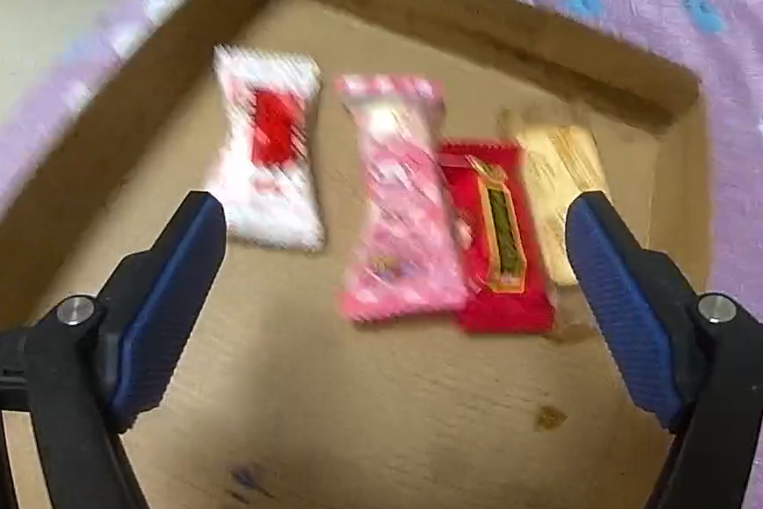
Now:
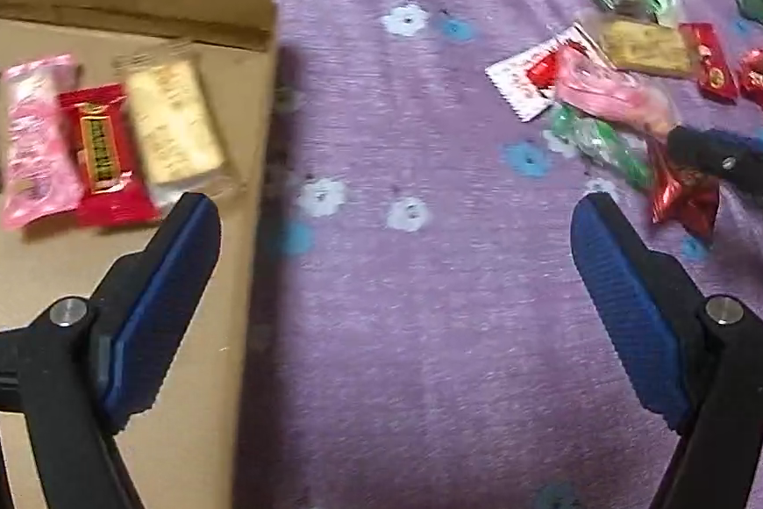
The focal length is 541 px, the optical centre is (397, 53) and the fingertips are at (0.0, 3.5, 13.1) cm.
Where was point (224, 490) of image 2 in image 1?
out of view
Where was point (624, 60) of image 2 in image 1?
out of view
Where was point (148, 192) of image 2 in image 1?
[548, 297]
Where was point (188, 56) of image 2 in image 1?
[583, 123]
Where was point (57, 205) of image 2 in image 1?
[430, 296]
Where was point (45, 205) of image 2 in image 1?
[411, 293]
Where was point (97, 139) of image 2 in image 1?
[499, 218]
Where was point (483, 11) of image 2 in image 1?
out of view
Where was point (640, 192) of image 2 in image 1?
out of view
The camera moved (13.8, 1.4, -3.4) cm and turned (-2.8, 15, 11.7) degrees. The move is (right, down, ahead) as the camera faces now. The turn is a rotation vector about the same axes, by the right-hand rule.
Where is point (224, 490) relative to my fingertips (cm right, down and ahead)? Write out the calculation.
In image 1: out of view, so can't triangulate
Depth by eye ≈ 11.9 cm
Right of the camera ≈ -5.3 cm
Down from the camera ≈ 13.4 cm
From the fingertips = (right, down, depth) - fingertips = (-5.3, 13.4, 11.9) - (0.0, 3.5, 13.1) = (-5.3, 9.9, -1.2) cm
Would closing now pinch that exact spot? no
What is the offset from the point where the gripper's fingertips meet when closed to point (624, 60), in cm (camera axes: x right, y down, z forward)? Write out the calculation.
In image 1: out of view, so can't triangulate
Depth by eye ≈ 32.0 cm
Right of the camera ≈ 14.4 cm
Down from the camera ≈ 0.4 cm
From the fingertips = (right, down, depth) - fingertips = (14.4, 0.4, 32.0) - (0.0, 3.5, 13.1) = (14.4, -3.1, 18.9) cm
Would closing now pinch that exact spot? no
